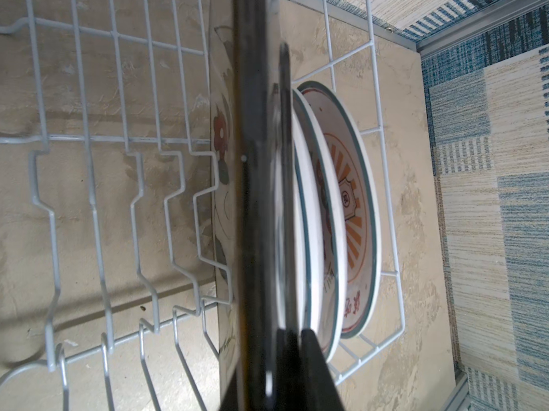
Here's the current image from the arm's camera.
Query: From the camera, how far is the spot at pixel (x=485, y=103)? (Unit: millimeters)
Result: Around 537 mm
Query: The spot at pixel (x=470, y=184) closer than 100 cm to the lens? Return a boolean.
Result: True
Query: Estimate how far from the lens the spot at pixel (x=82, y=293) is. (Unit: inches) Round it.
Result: Around 9 in
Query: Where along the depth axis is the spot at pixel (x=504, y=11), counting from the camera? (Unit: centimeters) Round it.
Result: Around 48 cm
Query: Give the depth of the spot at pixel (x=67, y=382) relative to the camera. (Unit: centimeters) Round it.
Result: Around 22 cm
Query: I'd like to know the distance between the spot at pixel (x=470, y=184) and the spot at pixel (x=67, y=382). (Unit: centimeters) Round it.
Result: Around 72 cm
